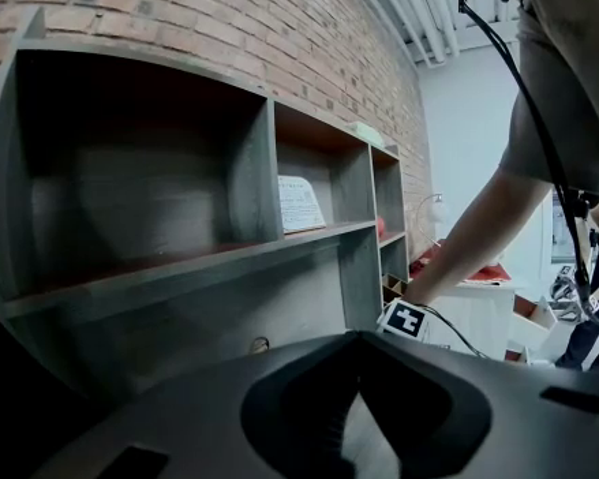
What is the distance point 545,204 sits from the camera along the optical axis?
97.3 cm

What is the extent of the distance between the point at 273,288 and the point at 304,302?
108mm

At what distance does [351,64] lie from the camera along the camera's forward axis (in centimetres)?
67.1

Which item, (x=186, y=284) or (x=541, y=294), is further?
(x=541, y=294)

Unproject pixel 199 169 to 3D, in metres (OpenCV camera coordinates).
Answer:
(-0.173, -0.115, 0.343)

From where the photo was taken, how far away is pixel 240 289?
400 mm

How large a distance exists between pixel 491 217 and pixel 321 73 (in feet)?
2.141

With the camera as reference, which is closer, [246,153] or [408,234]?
[246,153]

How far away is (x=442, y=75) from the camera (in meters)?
1.407

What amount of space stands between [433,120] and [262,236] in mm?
2196

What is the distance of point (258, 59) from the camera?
0.405m

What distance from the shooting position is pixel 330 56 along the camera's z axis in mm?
583

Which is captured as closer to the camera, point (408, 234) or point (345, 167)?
point (345, 167)

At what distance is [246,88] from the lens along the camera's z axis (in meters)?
0.242

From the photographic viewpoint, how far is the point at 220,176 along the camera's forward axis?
36.9cm

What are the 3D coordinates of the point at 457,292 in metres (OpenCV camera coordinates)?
(0.650, 0.236, 0.687)

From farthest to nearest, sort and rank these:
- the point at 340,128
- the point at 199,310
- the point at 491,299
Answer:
1. the point at 491,299
2. the point at 340,128
3. the point at 199,310

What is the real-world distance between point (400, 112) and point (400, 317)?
4.262ft

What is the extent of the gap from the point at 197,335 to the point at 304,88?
63.5cm

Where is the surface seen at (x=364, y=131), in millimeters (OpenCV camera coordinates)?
(166, -296, 499)

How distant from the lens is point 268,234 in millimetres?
302

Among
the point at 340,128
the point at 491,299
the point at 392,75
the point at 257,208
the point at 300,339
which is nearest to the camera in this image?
the point at 257,208

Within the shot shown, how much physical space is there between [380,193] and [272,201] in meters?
0.568
